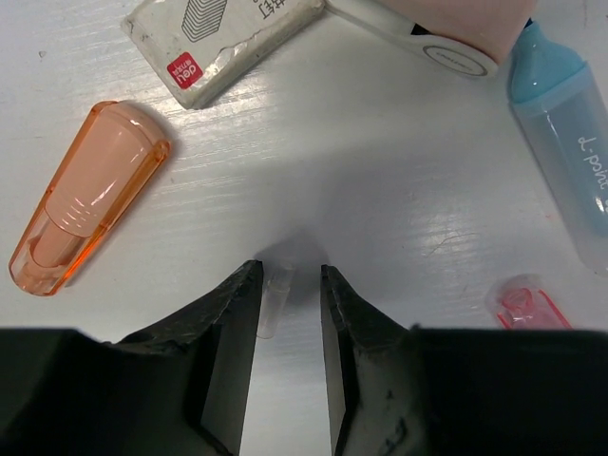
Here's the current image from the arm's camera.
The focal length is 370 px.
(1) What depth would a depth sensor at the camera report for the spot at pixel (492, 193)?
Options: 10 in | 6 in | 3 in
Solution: 6 in
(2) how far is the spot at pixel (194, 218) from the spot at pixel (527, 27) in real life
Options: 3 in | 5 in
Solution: 5 in
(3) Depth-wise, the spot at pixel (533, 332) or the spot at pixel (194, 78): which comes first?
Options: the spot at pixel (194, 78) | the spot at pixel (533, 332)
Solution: the spot at pixel (533, 332)
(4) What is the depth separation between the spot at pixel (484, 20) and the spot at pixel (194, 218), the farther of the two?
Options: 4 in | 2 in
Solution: 2 in
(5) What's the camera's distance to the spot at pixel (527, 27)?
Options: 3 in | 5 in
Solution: 5 in
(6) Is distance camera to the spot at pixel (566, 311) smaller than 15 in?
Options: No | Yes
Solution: Yes
